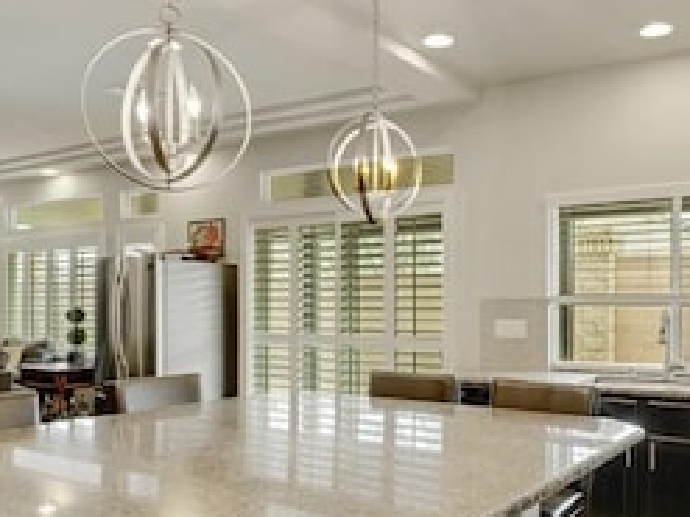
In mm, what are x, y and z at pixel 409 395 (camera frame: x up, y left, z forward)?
(-672, -322, 3602)

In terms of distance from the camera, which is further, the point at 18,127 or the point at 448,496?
the point at 18,127

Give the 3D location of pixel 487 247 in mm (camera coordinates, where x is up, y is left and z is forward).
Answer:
(63, -980, 5056)

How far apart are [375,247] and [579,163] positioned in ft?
5.55

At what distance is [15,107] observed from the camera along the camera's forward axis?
5.71 m

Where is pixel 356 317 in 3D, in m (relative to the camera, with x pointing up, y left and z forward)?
(-0.47, -0.11, 5.80)

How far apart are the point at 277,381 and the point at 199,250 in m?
1.38

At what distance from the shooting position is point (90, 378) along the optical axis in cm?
677

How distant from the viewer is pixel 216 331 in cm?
648

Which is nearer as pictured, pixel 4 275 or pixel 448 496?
pixel 448 496

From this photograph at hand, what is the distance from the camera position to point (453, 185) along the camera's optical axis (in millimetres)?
5273

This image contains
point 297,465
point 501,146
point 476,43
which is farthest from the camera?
point 501,146

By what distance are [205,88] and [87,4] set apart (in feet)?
4.42

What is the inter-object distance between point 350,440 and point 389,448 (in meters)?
0.20

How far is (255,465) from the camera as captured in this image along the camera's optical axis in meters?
2.00

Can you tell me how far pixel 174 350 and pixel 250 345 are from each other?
0.63 m

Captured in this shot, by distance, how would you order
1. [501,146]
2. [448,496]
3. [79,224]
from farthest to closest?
[79,224] → [501,146] → [448,496]

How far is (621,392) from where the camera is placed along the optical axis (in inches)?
149

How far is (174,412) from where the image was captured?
3000mm

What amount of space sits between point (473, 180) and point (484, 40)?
3.85 ft

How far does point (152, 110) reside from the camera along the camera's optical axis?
2212 millimetres

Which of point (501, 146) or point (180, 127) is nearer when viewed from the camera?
point (180, 127)

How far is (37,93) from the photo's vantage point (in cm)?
533
